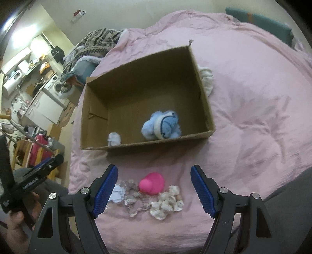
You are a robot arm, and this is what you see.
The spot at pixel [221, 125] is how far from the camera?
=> 24.8 cm
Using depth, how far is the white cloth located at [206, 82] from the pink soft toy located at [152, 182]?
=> 28.3 cm
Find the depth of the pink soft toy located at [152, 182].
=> 21.0 cm
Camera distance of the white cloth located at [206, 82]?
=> 28.2 cm
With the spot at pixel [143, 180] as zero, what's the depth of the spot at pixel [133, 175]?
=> 4.9 cm
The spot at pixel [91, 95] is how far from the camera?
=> 29.5 cm
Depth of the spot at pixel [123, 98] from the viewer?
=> 34.6 cm
